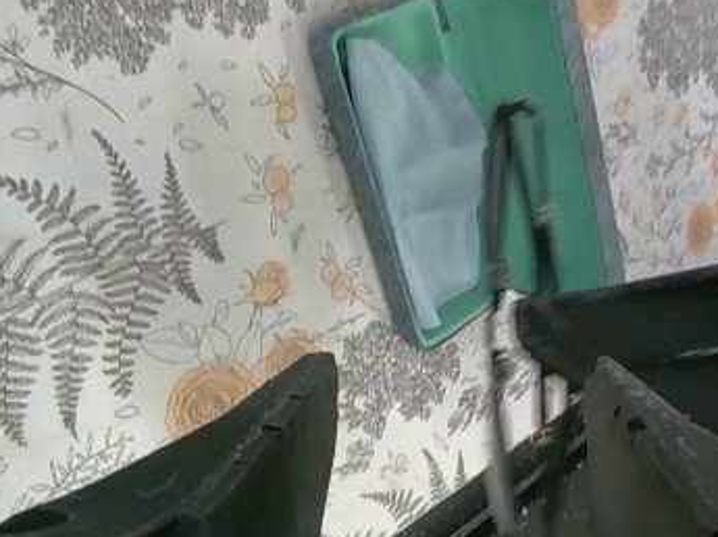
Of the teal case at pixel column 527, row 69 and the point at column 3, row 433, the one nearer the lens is the point at column 3, row 433.
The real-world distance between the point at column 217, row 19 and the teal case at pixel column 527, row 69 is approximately 13 cm.
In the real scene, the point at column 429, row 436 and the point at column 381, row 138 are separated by 16 cm, point to point.
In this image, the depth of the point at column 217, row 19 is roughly 33 cm.
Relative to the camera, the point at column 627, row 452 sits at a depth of 10 cm.
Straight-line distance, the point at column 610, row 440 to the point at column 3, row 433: 24 cm.
